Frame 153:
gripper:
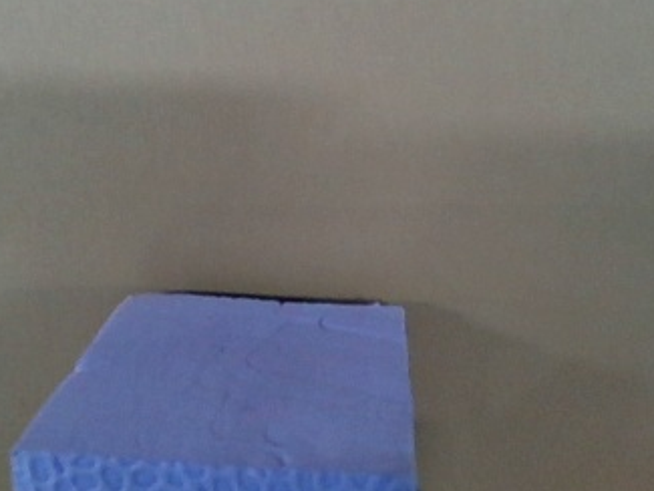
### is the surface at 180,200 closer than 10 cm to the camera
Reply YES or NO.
NO

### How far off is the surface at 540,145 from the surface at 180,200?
7.6 cm

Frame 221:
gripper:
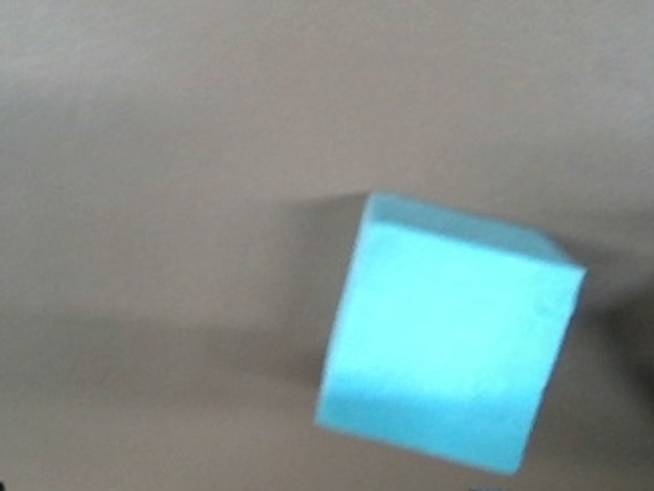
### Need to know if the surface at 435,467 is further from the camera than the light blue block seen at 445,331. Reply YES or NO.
YES

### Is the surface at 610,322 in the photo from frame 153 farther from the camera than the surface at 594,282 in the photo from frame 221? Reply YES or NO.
NO

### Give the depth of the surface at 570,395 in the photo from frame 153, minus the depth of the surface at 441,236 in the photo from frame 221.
-2.8 cm

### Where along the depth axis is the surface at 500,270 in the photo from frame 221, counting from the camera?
21.0 cm

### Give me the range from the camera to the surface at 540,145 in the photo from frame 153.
16.2 cm

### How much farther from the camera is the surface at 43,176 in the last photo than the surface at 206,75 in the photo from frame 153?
11.7 cm

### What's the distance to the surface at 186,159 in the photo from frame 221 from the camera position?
26.9 cm

